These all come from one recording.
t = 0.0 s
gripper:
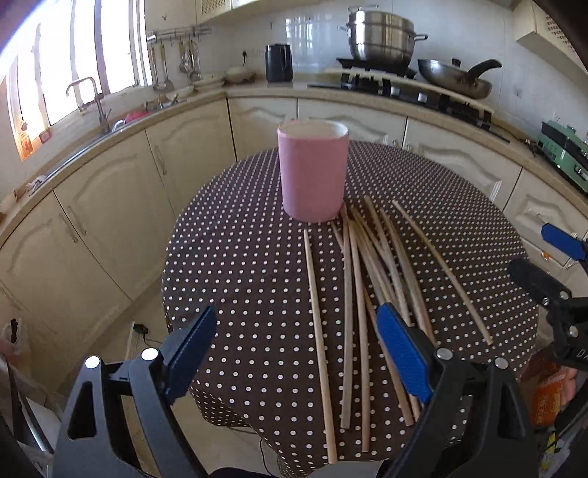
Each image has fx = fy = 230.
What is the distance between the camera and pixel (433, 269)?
Roughly 0.224 meters
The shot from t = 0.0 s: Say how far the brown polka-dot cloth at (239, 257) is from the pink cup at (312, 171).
Roughly 0.127 meters
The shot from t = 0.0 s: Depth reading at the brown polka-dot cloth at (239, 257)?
Roughly 0.244 meters
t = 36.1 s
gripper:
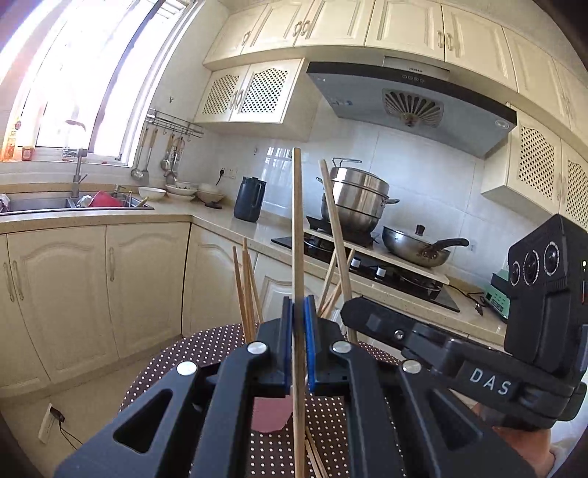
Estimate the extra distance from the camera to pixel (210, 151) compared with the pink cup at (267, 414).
Roughly 1.229 meters
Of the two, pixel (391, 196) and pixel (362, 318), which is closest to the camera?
Pixel (362, 318)
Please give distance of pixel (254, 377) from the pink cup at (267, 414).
Roughly 0.208 meters
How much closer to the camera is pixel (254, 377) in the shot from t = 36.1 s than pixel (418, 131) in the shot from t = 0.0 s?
0.472 meters
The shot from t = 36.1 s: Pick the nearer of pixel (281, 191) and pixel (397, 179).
Pixel (397, 179)
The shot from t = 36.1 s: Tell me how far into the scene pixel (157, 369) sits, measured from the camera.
Roughly 0.255 meters
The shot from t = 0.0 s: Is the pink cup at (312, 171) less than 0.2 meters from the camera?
No
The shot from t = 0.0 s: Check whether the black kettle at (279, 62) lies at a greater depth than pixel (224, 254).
Yes
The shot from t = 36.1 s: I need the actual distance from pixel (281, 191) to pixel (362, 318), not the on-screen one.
Roughly 1.235 meters
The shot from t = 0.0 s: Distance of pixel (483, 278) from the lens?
Roughly 0.206 meters
